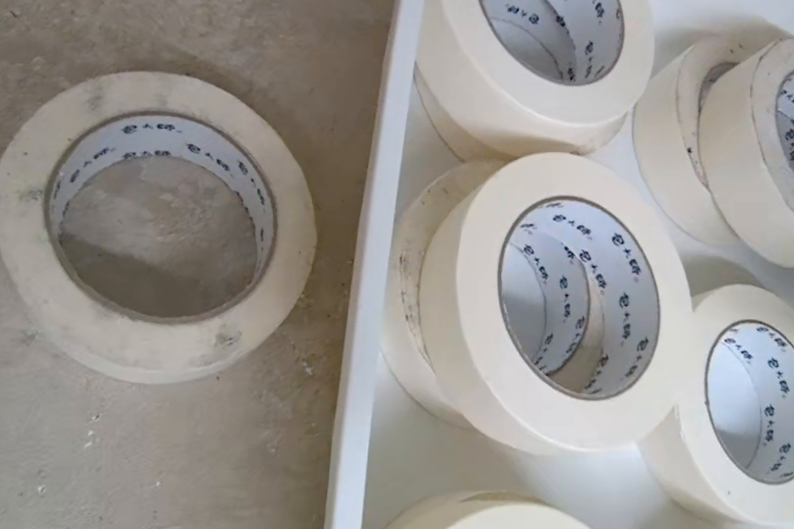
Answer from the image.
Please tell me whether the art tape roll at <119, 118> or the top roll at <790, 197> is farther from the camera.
the top roll
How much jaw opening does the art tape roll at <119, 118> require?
10.9cm
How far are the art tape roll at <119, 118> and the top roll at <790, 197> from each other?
31.4cm
